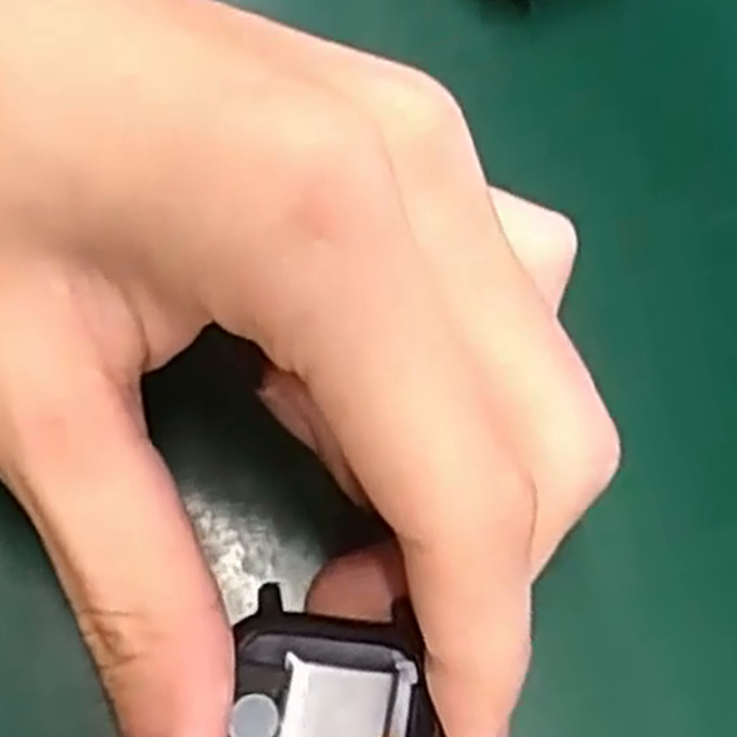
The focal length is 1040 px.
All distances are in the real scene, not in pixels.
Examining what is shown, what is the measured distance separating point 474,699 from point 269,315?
0.063m

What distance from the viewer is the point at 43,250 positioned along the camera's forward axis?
0.133 meters

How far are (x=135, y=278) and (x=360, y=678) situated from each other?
0.067m

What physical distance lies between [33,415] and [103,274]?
0.069 ft

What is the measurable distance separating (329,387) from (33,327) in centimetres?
4.1

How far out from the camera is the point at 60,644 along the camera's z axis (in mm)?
165

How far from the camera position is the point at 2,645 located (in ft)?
0.540

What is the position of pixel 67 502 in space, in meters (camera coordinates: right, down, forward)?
(-0.040, 0.018, 0.136)

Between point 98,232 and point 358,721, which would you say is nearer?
point 98,232

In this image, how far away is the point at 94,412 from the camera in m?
0.138

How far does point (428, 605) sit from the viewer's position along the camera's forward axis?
0.458 ft

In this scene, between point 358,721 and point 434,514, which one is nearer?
point 434,514

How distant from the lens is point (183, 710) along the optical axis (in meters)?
0.135

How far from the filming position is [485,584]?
5.44 inches

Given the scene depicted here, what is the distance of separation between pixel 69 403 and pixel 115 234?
25 millimetres

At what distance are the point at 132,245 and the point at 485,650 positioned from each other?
71mm

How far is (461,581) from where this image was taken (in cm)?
13.7

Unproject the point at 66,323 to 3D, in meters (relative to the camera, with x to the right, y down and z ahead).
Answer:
(-0.040, -0.006, 0.136)

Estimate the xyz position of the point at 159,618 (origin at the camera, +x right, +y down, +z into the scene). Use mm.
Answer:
(-27, 33, 136)

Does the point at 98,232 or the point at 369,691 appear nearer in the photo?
the point at 98,232

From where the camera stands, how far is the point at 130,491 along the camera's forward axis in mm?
139
